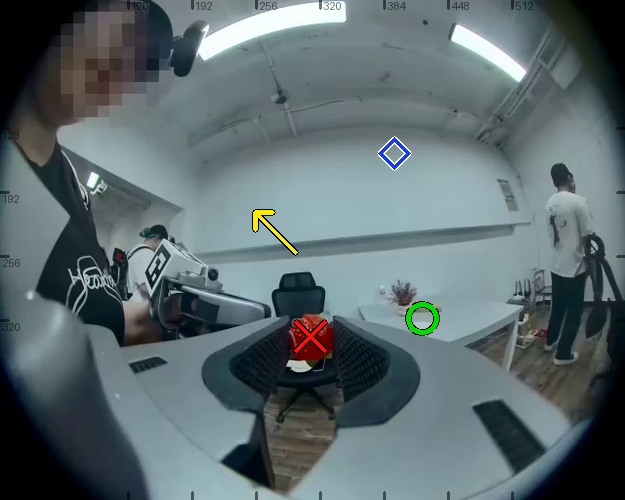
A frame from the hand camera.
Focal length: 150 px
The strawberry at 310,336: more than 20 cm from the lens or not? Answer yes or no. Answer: no
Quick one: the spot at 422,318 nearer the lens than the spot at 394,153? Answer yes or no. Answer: yes
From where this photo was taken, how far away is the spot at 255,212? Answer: 167 cm
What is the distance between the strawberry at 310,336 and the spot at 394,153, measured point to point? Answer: 215 cm
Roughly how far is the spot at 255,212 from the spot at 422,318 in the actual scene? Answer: 189 cm
